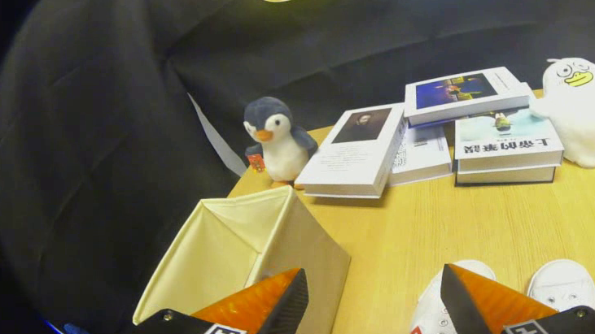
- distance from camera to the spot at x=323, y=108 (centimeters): 88.8
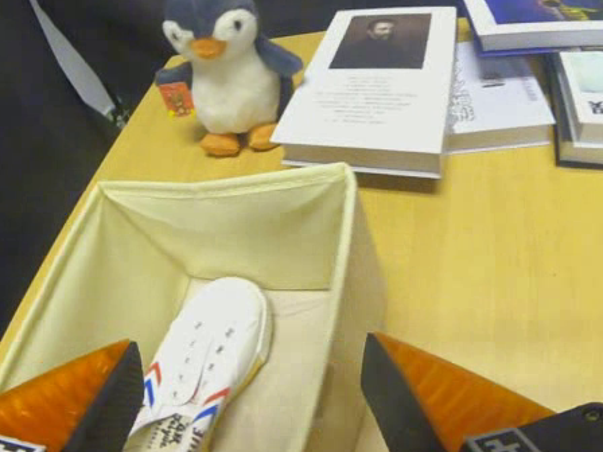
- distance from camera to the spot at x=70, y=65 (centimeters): 92.7
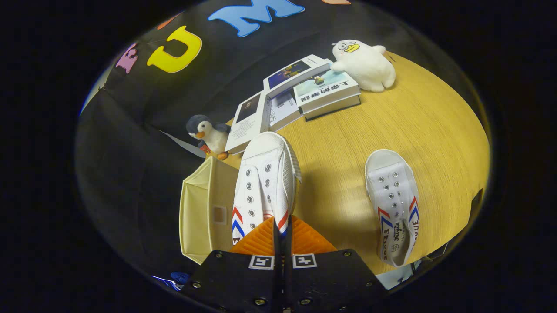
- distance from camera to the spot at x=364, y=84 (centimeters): 28.1
